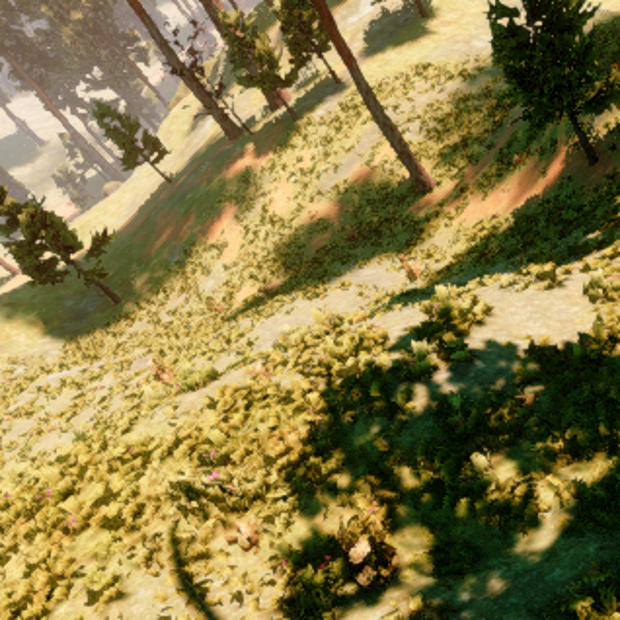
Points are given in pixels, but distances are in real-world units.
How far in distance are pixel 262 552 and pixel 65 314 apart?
36514 millimetres

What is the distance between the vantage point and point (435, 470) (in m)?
7.30

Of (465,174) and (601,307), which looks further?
(465,174)

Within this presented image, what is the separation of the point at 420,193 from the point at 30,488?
23297mm

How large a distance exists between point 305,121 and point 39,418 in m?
23.1

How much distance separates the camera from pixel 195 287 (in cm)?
3651

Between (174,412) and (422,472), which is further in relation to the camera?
(174,412)

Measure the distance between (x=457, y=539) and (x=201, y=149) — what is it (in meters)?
46.8

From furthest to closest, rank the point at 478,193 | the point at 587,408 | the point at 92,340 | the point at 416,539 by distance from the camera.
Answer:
the point at 92,340 → the point at 478,193 → the point at 587,408 → the point at 416,539

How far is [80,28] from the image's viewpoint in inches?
3553

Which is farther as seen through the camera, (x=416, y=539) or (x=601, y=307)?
(x=601, y=307)

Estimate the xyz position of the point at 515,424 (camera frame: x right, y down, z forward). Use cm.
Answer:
(265, 145, 760)

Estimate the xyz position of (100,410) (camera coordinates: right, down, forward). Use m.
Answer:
(-6.40, 3.33, 21.09)

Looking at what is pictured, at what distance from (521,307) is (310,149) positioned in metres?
28.2

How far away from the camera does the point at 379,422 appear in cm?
822

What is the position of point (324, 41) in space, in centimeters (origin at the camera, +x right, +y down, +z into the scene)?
(133, -1485, 3922)

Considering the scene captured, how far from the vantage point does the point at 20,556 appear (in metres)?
8.91

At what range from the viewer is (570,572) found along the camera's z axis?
17.2ft

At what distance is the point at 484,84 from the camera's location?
110 feet

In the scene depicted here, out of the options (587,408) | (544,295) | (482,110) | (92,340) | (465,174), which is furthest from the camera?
(92,340)

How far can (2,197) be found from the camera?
120ft

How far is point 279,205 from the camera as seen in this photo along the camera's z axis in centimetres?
3603

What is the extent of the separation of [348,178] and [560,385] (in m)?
27.2
